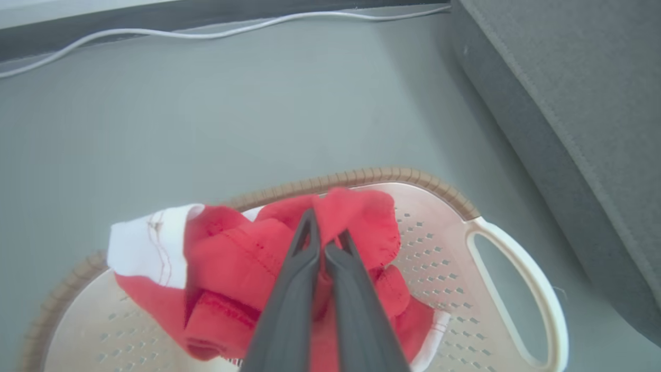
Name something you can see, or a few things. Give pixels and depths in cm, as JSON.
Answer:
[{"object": "basket", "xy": [391, 175], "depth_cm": 19.1}]

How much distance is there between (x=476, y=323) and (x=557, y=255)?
0.29 meters

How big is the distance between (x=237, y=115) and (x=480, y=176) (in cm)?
38.6

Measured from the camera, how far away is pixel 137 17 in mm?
375

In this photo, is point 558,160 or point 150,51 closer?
point 558,160

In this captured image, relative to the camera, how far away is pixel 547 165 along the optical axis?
29.7cm

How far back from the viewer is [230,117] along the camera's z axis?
1.217 feet

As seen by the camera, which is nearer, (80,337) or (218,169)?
(80,337)

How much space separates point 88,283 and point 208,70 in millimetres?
344

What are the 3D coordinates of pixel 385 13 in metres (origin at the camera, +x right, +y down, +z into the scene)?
(0.109, -0.338, 0.509)

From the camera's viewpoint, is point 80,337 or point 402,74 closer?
point 80,337

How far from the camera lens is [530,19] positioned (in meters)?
0.27

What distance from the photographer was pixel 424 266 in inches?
9.57

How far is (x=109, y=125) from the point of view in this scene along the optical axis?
0.34m

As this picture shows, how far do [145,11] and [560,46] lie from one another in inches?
21.06

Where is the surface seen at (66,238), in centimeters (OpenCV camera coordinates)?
(-30.7, 6.0, 28.1)

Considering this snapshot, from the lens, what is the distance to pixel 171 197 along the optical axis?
31.8 centimetres

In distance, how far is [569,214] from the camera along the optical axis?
286 mm
